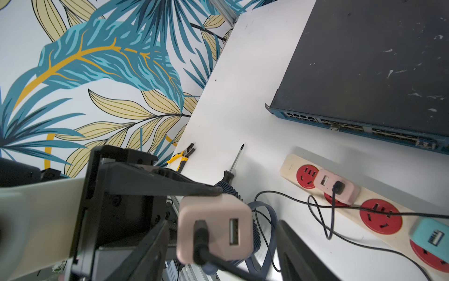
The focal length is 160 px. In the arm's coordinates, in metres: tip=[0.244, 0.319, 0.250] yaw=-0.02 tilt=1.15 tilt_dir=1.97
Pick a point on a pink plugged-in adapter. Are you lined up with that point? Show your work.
Pink plugged-in adapter: pixel (350, 192)
Where the gripper would land if it went straight down: (323, 233)
Error right in the picture ≈ 0.057 m
Error up in the picture ≈ 0.038 m
Picture right, in the arm's axes = (cos(yaw), sin(yaw)) = (cos(-0.02), sin(-0.02)) = (1.000, -0.020)
Picture up, in the arm's axes = (-sin(yaw), cos(yaw)) = (0.020, 1.000)
Move = error right * picture right + error up * picture up = 0.057 * (1.000, -0.020) + 0.038 * (0.020, 1.000) = (0.058, 0.037) m
Goal = tip + move = (0.244, 0.319) + (0.058, 0.037) = (0.302, 0.356) m
Distance to move = sqrt(0.058^2 + 0.037^2) = 0.069 m
Lined up (within 0.02 m)? 0.069 >= 0.02, so no
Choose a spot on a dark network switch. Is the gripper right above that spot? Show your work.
Dark network switch: pixel (364, 60)
Where the gripper would land if it went straight down: (323, 233)
Error right in the picture ≈ 0.131 m
Error up in the picture ≈ 0.219 m
Picture right, in the arm's axes = (cos(yaw), sin(yaw)) = (cos(-0.02), sin(-0.02)) = (1.000, -0.020)
Picture up, in the arm's axes = (-sin(yaw), cos(yaw)) = (0.020, 1.000)
Move = error right * picture right + error up * picture up = 0.131 * (1.000, -0.020) + 0.219 * (0.020, 1.000) = (0.135, 0.216) m
Goal = tip + move = (0.244, 0.319) + (0.135, 0.216) = (0.379, 0.535) m
Distance to move = sqrt(0.135^2 + 0.216^2) = 0.255 m
Lined up (within 0.02 m)? 0.255 >= 0.02, so no
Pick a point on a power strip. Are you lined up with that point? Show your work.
Power strip: pixel (379, 222)
Where the gripper would land if it went straight down: (323, 233)
Error right in the picture ≈ 0.071 m
Error up in the picture ≈ 0.011 m
Picture right, in the arm's axes = (cos(yaw), sin(yaw)) = (cos(-0.02), sin(-0.02)) = (1.000, -0.020)
Picture up, in the arm's axes = (-sin(yaw), cos(yaw)) = (0.020, 1.000)
Move = error right * picture right + error up * picture up = 0.071 * (1.000, -0.020) + 0.011 * (0.020, 1.000) = (0.071, 0.010) m
Goal = tip + move = (0.244, 0.319) + (0.071, 0.010) = (0.315, 0.329) m
Distance to move = sqrt(0.071^2 + 0.010^2) = 0.072 m
Lined up (within 0.02 m)? 0.072 >= 0.02, so no
